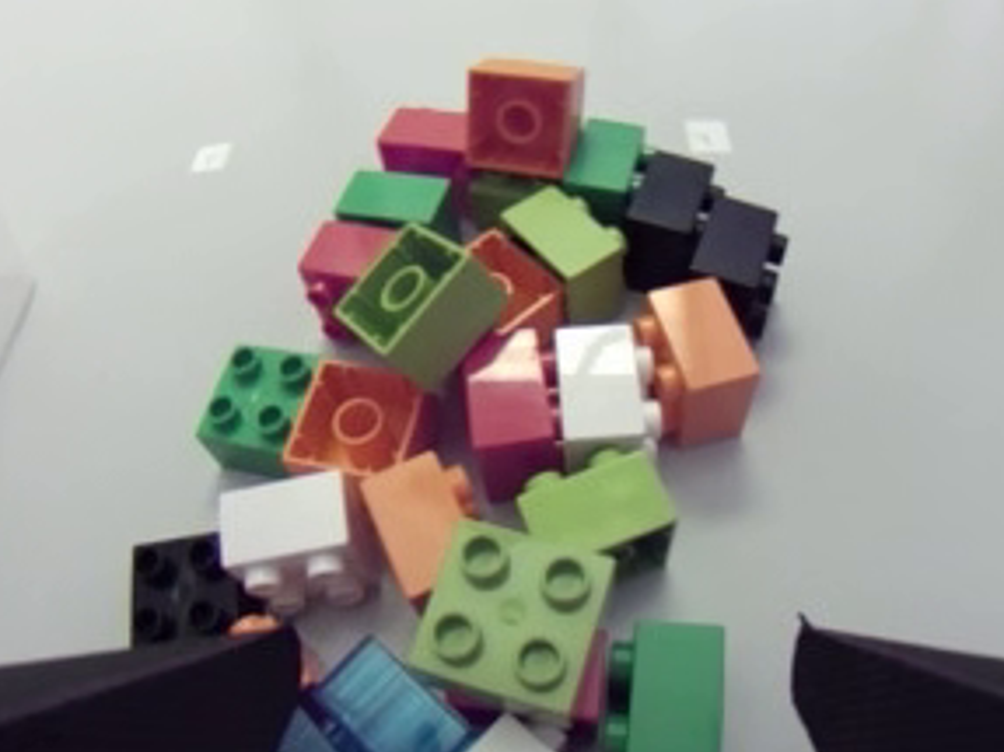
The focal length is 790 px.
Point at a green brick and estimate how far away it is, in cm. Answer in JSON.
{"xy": [502, 638], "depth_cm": 14.2}
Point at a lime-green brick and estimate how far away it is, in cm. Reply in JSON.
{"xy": [425, 302], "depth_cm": 18.0}
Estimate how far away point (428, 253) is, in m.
0.200
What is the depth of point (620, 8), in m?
0.321
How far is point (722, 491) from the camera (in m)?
0.208
